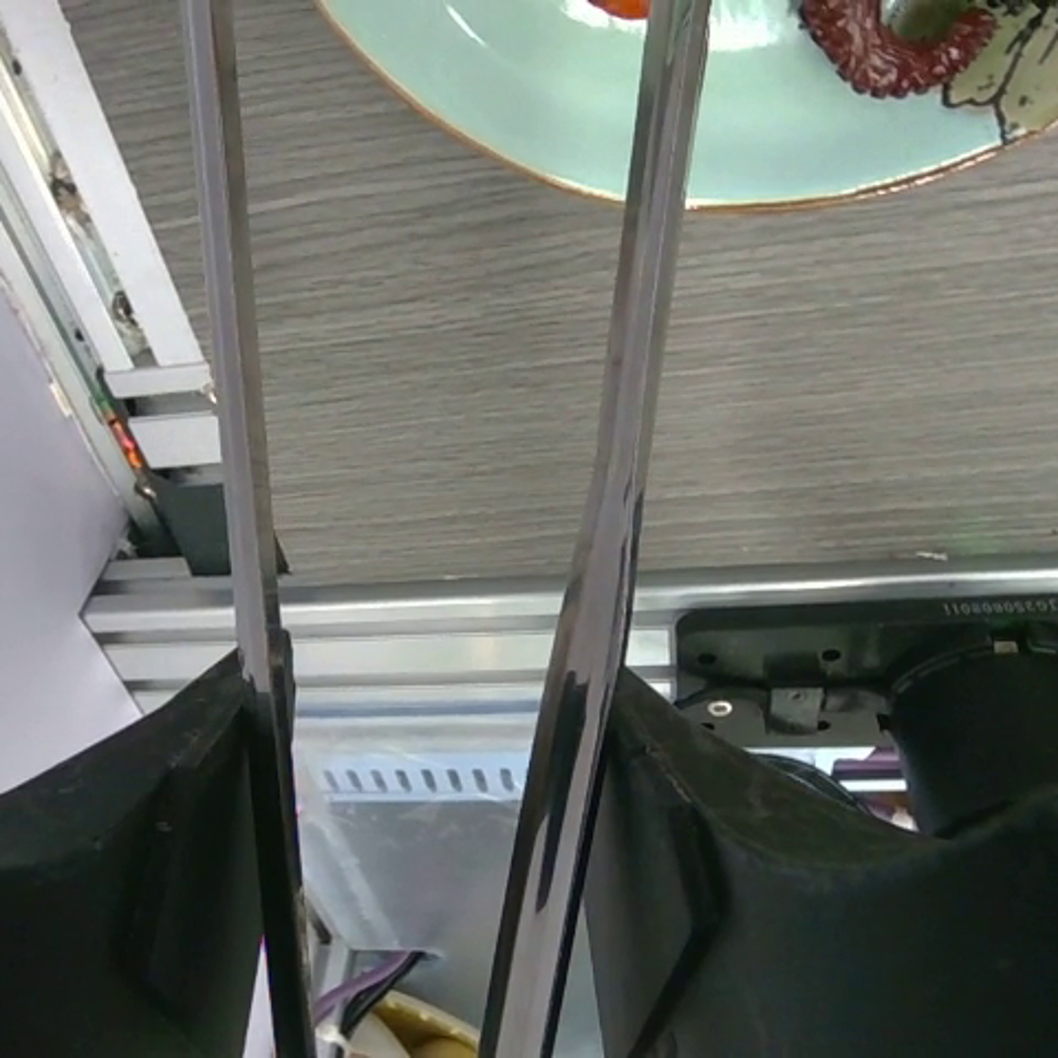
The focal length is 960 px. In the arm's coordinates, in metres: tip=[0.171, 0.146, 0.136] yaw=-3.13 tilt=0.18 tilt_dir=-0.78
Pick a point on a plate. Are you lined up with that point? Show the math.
Plate: pixel (865, 93)
Spot straight below the gripper: (492, 269)
Gap right in the image ≈ 0.073 m
Gap up in the image ≈ 0.053 m
Image right, in the arm's axes = (cos(yaw), sin(yaw)) = (cos(-3.13), sin(-3.13)) = (-1.000, -0.012)
Image up, in the arm's axes = (-sin(yaw), cos(yaw)) = (0.012, -1.000)
Move = gap right × image right + gap up × image up = 0.073 × (-1.000, -0.012) + 0.053 × (0.012, -1.000) = (-0.072, -0.054) m
New position = tip + move = (0.171, 0.146) + (-0.072, -0.054) = (0.099, 0.092) m
Distance to move = √((-0.072)² + (-0.054)²) = 0.090 m
Lined up (within 0.02 m)? 0.090 ≥ 0.02, so no
